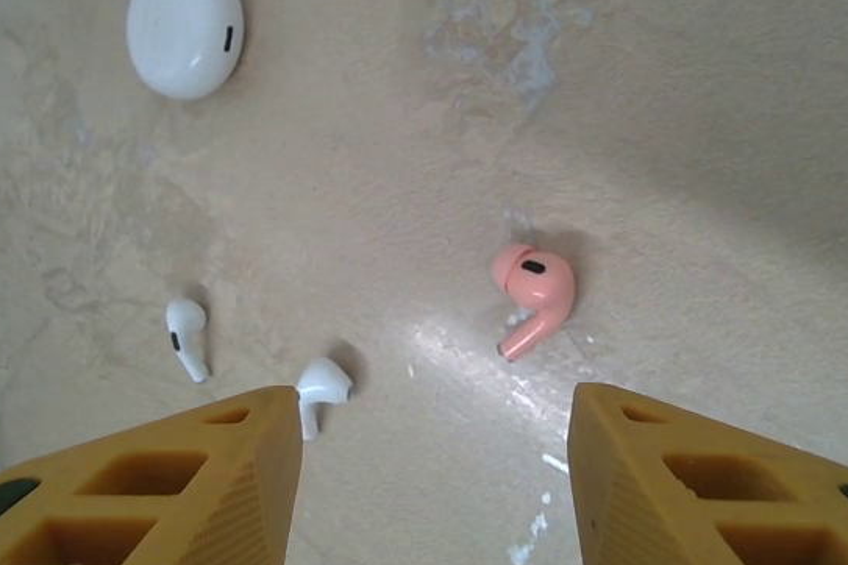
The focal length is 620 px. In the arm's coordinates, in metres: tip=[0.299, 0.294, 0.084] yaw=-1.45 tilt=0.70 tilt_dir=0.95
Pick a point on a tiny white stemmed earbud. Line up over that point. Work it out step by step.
Tiny white stemmed earbud: at (183, 316)
Spot straight below the gripper: (588, 321)
Error right in the image ≈ -0.151 m
Error up in the image ≈ -0.015 m
Image right, in the arm's axes = (cos(yaw), sin(yaw)) = (cos(-1.45), sin(-1.45)) = (0.121, -0.993)
Image up, in the arm's axes = (-sin(yaw), cos(yaw)) = (0.993, 0.121)
Move = error right × image right + error up × image up = -0.151 × (0.121, -0.993) + (-0.015) × (0.993, 0.121) = (-0.033, 0.148) m
Goal = tip + move = (0.299, 0.294) + (-0.033, 0.148) = (0.266, 0.442) m
Length of the move = √((-0.033)² + 0.148²) = 0.152 m
Lined up to begin with (within 0.02 m)? 0.152 ≥ 0.02, so no
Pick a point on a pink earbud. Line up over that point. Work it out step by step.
Pink earbud: at (538, 280)
Spot straight below the gripper: (588, 321)
Error right in the image ≈ -0.008 m
Error up in the image ≈ 0.012 m
Image right, in the arm's axes = (cos(yaw), sin(yaw)) = (cos(-1.45), sin(-1.45)) = (0.121, -0.993)
Image up, in the arm's axes = (-sin(yaw), cos(yaw)) = (0.993, 0.121)
Move = error right × image right + error up × image up = -0.008 × (0.121, -0.993) + 0.012 × (0.993, 0.121) = (0.011, 0.009) m
Goal = tip + move = (0.299, 0.294) + (0.011, 0.009) = (0.310, 0.303) m
Length of the move = √(0.011² + 0.009²) = 0.014 m
Lined up to begin with (within 0.02 m)? 0.014 < 0.02, so yes
